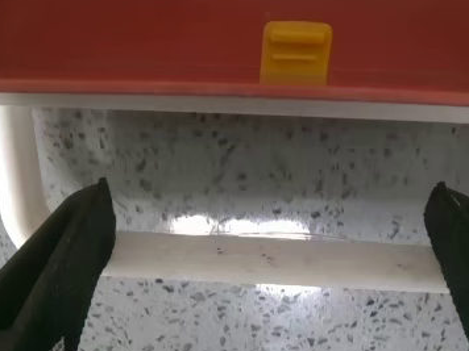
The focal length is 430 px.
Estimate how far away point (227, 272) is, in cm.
12.6
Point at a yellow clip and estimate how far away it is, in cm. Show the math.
Pixel: (298, 50)
Edges: (261, 53), (330, 53)
Size in pixels = 330 - 261 = 69 px
True size: about 1.6 cm
Depth = focal length * true size / size in pixels = 430 * 1.6 / 69 = 10.0 cm
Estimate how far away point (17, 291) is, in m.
0.084
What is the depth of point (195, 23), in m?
0.126
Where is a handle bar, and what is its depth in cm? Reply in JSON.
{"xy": [272, 259], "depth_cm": 12.6}
